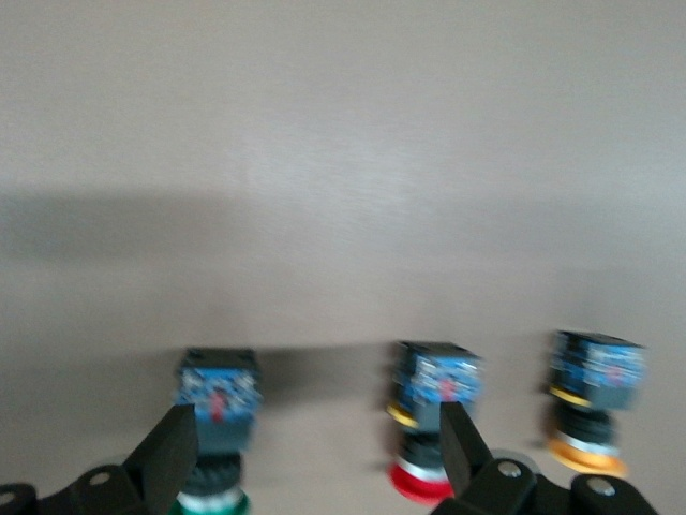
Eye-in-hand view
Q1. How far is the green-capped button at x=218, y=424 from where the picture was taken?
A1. About 17.6 cm.

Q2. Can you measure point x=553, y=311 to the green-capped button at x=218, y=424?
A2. About 19.8 cm.

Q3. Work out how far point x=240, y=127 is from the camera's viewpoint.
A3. About 19.2 cm.

